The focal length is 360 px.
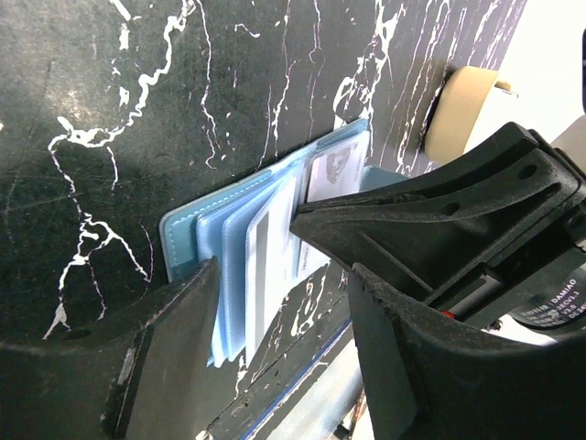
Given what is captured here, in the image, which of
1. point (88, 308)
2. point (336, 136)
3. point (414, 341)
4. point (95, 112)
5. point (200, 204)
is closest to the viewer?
point (414, 341)

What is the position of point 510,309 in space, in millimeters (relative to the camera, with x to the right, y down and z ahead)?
(103, 40, 163)

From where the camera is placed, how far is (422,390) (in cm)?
6.7

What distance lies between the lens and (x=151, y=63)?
4.03 inches

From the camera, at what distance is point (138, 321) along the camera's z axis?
0.08 metres

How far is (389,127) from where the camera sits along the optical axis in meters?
0.28

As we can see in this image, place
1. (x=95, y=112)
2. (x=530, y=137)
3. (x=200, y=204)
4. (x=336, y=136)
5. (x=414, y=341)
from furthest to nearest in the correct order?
1. (x=336, y=136)
2. (x=530, y=137)
3. (x=200, y=204)
4. (x=95, y=112)
5. (x=414, y=341)

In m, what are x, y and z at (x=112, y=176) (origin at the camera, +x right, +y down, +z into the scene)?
(-0.052, -0.014, 0.107)

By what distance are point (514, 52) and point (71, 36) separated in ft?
2.34

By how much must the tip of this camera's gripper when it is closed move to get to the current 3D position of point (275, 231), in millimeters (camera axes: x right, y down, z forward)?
(-4, -14, 32)

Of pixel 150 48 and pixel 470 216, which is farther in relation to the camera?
pixel 470 216

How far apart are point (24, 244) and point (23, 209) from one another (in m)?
0.01

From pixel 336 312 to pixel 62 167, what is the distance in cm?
32.6

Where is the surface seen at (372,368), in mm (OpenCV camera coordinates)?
(25, 43, 106)

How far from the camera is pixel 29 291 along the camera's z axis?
101 mm

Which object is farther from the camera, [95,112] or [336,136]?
[336,136]

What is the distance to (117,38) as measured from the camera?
0.09m

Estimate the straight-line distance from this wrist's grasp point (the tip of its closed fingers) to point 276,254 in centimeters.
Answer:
4.3

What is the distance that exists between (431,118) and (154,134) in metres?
0.33

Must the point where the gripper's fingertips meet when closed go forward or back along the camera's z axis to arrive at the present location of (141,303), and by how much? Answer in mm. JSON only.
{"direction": "back", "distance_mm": 53}

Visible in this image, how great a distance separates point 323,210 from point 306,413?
0.38m

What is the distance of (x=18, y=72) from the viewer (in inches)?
3.09

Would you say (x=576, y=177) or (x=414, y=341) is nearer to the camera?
(x=414, y=341)

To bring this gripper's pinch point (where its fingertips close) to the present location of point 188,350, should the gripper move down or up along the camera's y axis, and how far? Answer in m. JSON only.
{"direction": "down", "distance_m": 0.018}

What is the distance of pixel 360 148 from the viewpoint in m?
0.23

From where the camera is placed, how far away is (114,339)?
0.07m

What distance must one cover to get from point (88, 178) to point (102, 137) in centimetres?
1.2
